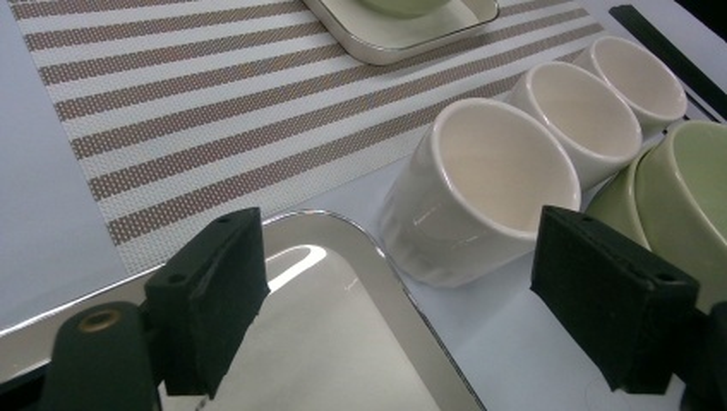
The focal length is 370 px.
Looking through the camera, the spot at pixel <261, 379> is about 14.2 cm away.
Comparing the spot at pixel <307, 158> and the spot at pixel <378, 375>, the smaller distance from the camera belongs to the spot at pixel <378, 375>.
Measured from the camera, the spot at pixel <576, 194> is 14.1 cm away.
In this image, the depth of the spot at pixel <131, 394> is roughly 4.7 cm.
